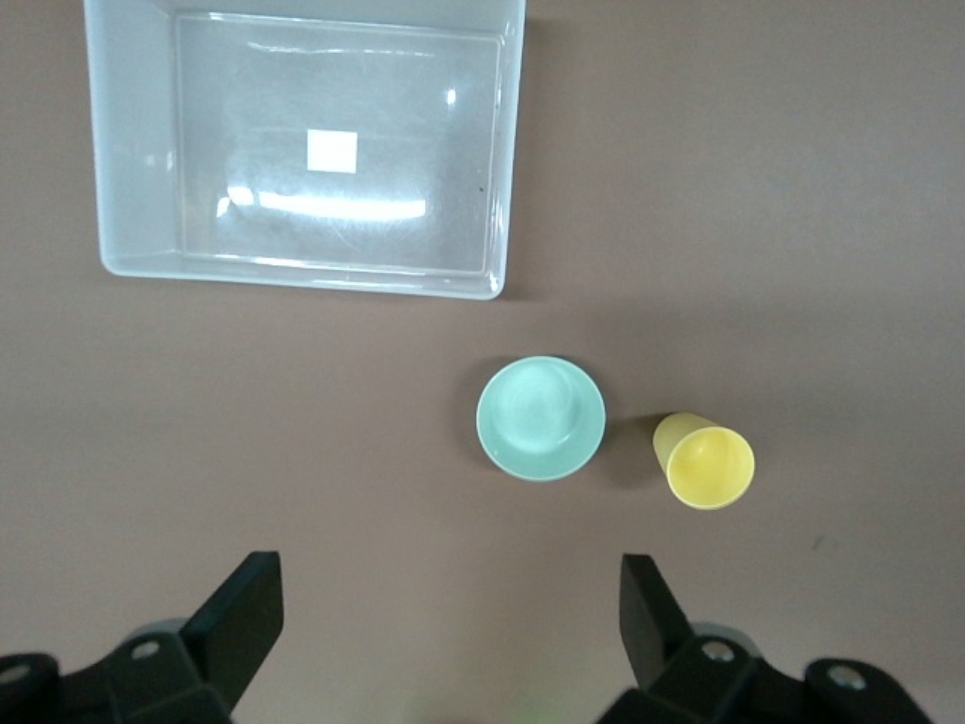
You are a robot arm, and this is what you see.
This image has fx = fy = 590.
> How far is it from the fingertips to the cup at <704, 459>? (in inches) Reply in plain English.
I'd put it at 17.2 in.
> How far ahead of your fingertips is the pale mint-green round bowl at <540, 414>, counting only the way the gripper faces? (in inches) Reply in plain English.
16.7 in forward.
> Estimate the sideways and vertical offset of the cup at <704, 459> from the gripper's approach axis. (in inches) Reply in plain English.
To line the gripper up with the cup at <704, 459> in its own frame, it should move 8.4 in to the right and 2.2 in down.
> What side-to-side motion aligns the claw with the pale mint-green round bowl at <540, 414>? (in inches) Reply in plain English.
2.5 in to the right to line up with the pale mint-green round bowl at <540, 414>.
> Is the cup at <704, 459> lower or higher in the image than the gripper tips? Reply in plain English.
The cup at <704, 459> is higher in the image.
